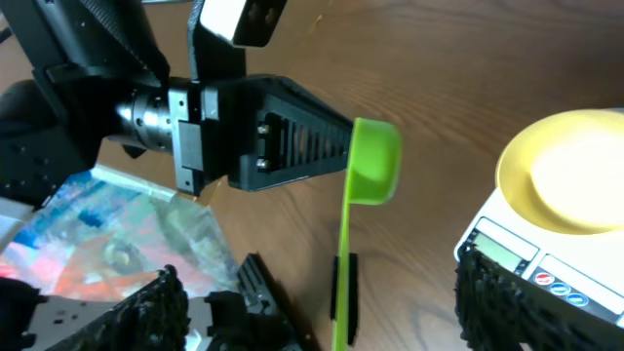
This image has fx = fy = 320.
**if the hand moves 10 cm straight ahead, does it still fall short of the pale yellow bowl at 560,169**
Yes.

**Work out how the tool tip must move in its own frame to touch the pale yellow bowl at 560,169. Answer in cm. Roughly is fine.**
25 cm right, 6 cm down and 22 cm forward.

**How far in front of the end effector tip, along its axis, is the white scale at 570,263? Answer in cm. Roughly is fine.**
17 cm.

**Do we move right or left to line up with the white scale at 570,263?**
Right.

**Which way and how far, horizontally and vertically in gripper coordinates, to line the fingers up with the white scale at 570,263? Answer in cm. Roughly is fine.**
25 cm right and 13 cm down.

